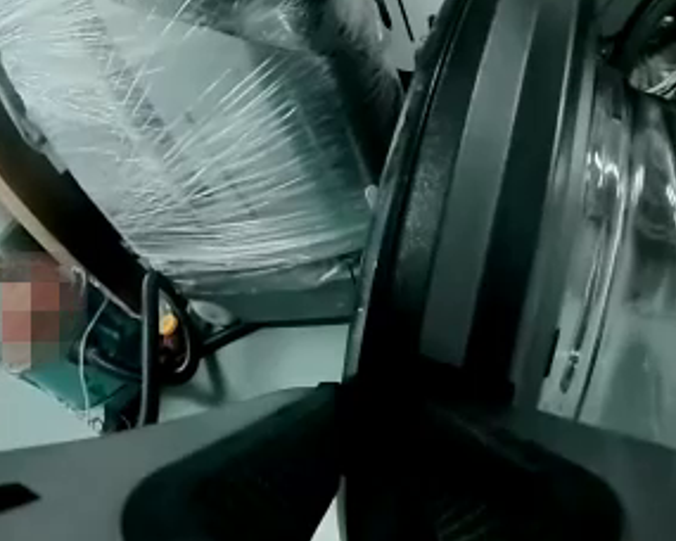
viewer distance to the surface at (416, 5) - 96 centimeters
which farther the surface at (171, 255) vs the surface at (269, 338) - the surface at (269, 338)
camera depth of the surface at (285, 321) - 97 centimeters
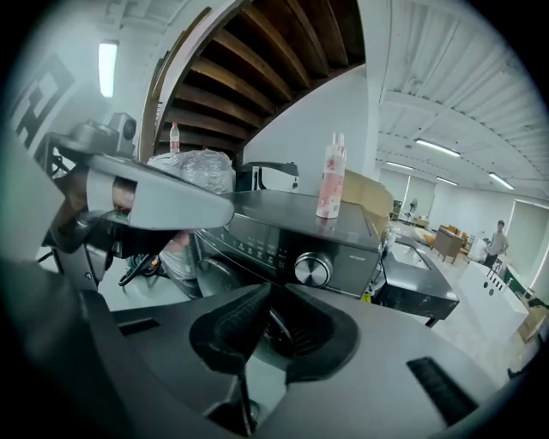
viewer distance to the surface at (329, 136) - 130 centimeters
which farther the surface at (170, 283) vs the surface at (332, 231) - the surface at (170, 283)
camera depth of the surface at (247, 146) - 181 centimeters
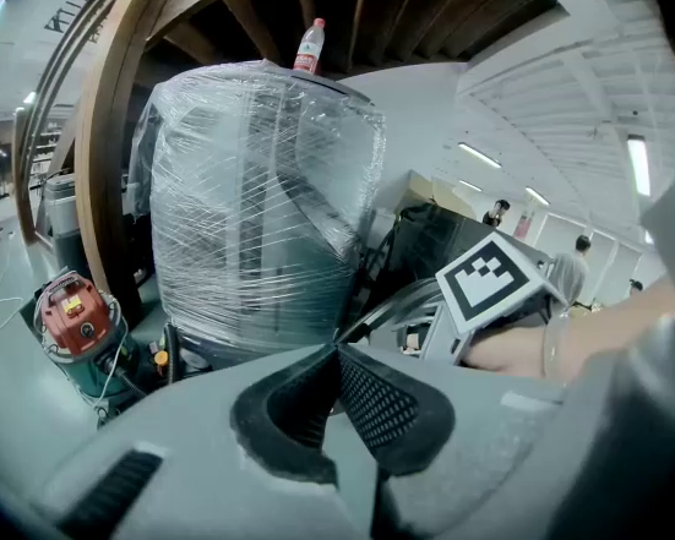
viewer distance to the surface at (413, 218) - 81 centimeters
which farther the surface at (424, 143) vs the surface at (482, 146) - the surface at (482, 146)
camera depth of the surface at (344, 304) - 63 centimeters
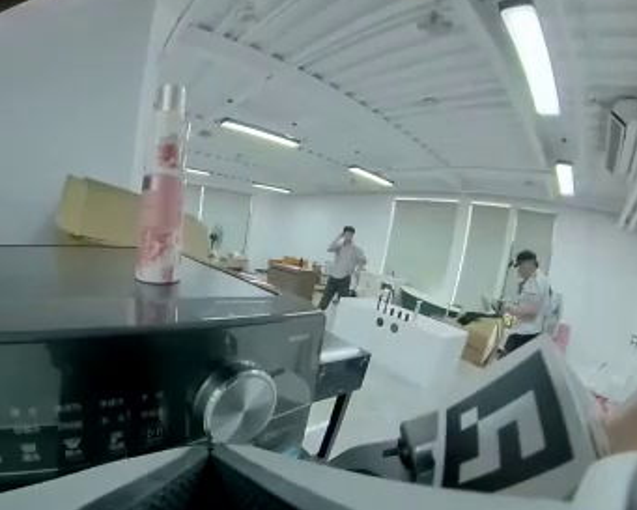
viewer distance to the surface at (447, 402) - 260 centimeters
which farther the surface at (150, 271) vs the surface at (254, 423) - the surface at (150, 271)
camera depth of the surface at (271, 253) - 547 centimeters
